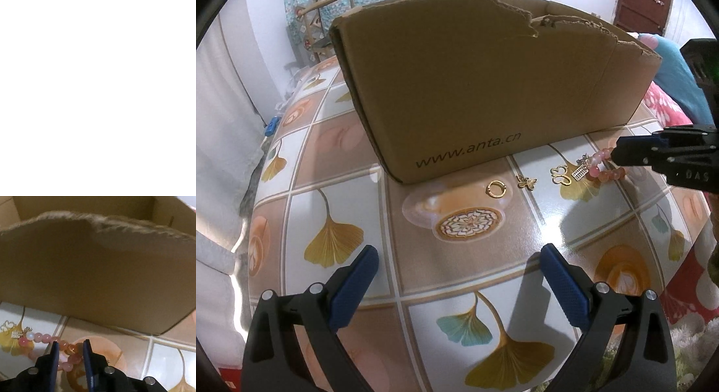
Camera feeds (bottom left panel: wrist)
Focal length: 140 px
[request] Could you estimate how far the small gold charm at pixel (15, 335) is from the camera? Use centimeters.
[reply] It's 12.5 cm away.
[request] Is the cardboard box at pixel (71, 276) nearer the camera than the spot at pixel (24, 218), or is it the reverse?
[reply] The cardboard box at pixel (71, 276) is in front.
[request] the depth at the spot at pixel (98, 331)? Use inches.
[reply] About 5.4 in.
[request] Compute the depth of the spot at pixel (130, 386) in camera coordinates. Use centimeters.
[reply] I'd say 6.5 cm.
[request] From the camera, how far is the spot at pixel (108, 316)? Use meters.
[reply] Close to 0.122 m.
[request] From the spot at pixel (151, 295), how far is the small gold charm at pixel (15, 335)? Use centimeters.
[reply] 14.0 cm or so.
